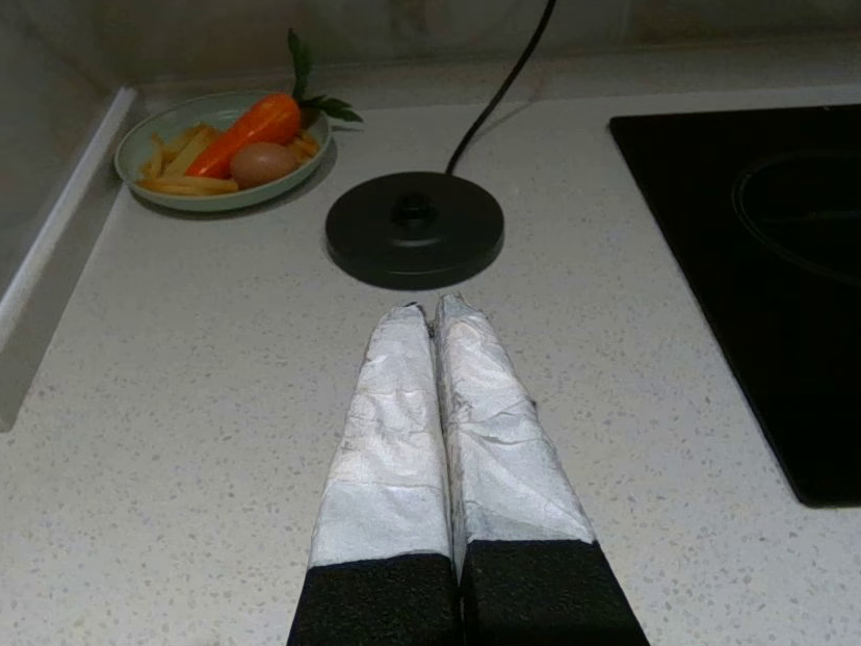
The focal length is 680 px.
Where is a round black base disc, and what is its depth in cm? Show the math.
Position in the image: (416, 221)
Opposite edges: (325, 230), (502, 230)
Apparent size = 502 − 325 = 177 px
Real size ≈ 13.4 cm
Depth = focal length × real size ÷ apparent size = 680 × 13.4 ÷ 177 = 51.5 cm
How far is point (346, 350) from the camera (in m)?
0.447
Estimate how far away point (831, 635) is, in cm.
30.4
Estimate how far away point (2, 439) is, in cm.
41.7
